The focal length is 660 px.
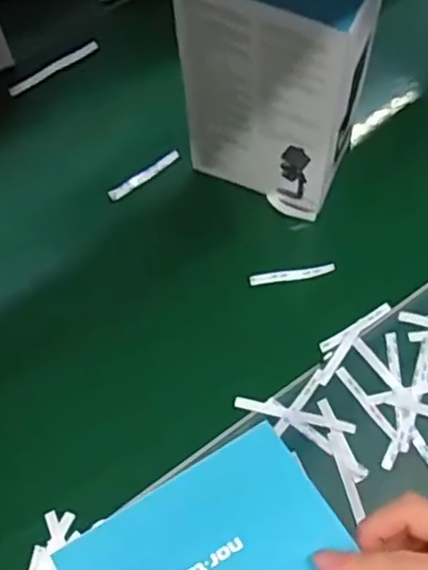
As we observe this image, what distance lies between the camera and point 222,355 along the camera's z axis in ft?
2.769

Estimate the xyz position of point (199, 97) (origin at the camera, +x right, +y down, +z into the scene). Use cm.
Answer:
(-1.1, -16.5, 67.2)

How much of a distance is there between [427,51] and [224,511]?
26.15 inches

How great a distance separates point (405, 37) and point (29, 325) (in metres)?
0.559

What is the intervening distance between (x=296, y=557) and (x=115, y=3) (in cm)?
72.5

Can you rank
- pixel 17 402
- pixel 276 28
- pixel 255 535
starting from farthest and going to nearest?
1. pixel 17 402
2. pixel 276 28
3. pixel 255 535

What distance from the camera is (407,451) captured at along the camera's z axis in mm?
600

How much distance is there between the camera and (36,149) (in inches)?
33.27

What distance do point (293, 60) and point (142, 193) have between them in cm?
31.0

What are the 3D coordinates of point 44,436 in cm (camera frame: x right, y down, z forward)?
(-20.4, 18.7, 79.1)

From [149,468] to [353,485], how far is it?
0.308 m

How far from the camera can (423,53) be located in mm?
831

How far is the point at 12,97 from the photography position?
0.839m

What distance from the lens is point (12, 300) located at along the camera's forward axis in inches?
32.41

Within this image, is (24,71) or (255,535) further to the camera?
(24,71)

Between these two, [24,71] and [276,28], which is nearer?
[276,28]

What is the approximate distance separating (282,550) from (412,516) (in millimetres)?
74

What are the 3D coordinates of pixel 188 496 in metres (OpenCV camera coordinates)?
(-0.015, 0.119, 0.356)

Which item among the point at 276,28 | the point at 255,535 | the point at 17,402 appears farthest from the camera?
the point at 17,402

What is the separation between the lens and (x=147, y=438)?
2.695 ft

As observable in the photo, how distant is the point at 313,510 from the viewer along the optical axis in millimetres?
351

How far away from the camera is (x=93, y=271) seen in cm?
85.0
